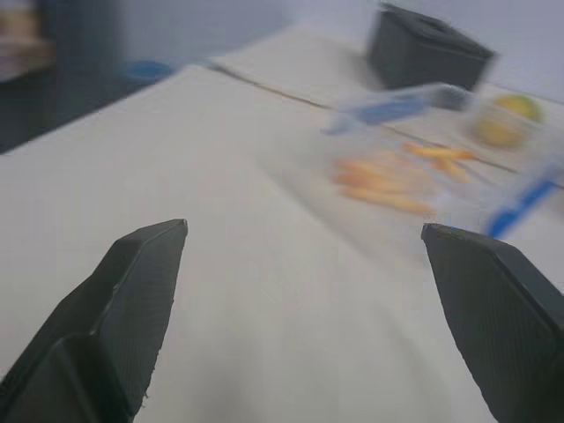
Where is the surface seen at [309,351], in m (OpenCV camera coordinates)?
(0.013, 0.067, 0.168)

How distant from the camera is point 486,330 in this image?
0.07 metres

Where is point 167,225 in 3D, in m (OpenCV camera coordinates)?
(-0.029, 0.003, 0.088)

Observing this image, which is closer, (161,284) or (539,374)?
(539,374)

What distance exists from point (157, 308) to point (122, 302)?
17mm

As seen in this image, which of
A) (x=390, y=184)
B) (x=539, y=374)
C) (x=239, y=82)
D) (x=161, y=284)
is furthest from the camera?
(x=239, y=82)

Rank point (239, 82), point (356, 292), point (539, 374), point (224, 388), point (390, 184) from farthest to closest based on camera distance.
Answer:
point (239, 82) → point (390, 184) → point (356, 292) → point (224, 388) → point (539, 374)

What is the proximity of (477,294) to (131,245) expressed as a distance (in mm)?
75

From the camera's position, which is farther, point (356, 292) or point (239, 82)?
point (239, 82)

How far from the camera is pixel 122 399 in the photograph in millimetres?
63

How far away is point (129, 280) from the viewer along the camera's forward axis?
0.216ft

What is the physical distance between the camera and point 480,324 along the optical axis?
0.07m

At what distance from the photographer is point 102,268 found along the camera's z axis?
6.7 cm

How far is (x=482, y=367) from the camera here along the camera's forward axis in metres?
0.07

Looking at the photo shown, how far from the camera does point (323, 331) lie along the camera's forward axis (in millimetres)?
178

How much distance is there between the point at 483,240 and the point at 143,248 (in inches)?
2.96

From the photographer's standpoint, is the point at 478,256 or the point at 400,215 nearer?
the point at 478,256

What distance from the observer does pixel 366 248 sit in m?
0.23

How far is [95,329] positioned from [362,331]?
0.15m

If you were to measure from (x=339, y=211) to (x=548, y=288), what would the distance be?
19.4cm

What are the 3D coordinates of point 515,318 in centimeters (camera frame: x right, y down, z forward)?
(4.4, 2.0, 6.4)

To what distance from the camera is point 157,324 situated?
7.8 centimetres

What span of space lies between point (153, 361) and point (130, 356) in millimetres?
11
